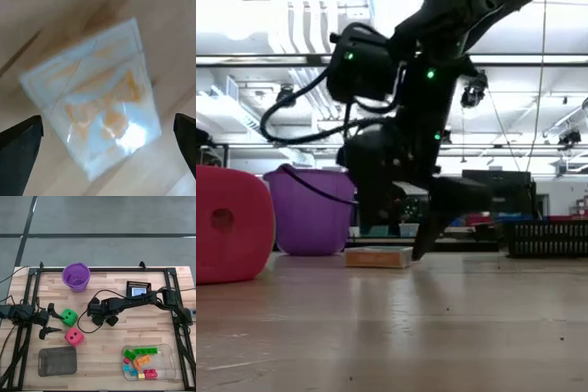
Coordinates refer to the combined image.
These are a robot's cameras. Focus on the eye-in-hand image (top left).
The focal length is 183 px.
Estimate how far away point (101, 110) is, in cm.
10.9
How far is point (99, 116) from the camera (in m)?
0.110
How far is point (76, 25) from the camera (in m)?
0.104
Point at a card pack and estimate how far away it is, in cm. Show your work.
Location: (96, 123)
Endpoints: (54, 129), (146, 68)
Apparent size = sqrt((146 - 54)**2 + (129 - 68)**2) = 110 px
Physical size ~ 6.5 cm
Distance = focal length * physical size / apparent size = 183 * 6.5 / 110 = 10.8 cm
